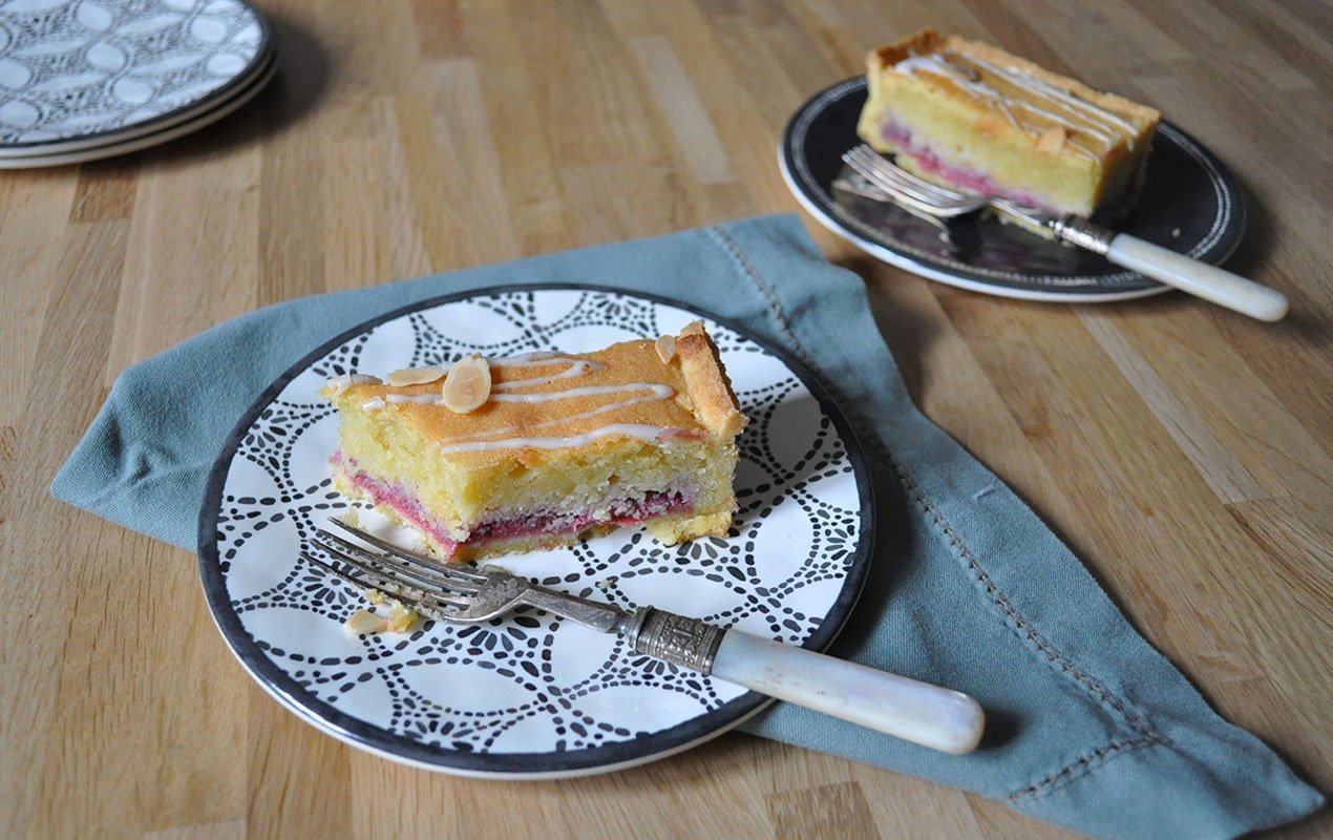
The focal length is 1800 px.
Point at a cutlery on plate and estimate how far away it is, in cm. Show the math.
Pixel: (664, 642)
Edges: (307, 551), (978, 727)
Size in pixels = √((978 − 307)² + (727 − 551)²) = 694 px
Actual size ≈ 15.9 cm
Depth = focal length × actual size / size in pixels = 1800 × 15.9 / 694 = 41.2 cm
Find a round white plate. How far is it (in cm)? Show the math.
Pixel: (534, 655)
Edges: (204, 591), (870, 527)
Size in pixels = √((870 − 204)² + (591 − 527)²) = 669 px
Actual size ≈ 16.5 cm
Depth = focal length × actual size / size in pixels = 1800 × 16.5 / 669 = 44.4 cm
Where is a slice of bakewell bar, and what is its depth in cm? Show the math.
Pixel: (546, 447)
Edges: (334, 459), (741, 426)
Size in pixels = √((741 − 334)² + (459 − 426)²) = 408 px
Actual size ≈ 10.4 cm
Depth = focal length × actual size / size in pixels = 1800 × 10.4 / 408 = 45.9 cm
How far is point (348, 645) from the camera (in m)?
0.423
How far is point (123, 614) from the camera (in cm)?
44.5
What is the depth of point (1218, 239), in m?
0.579
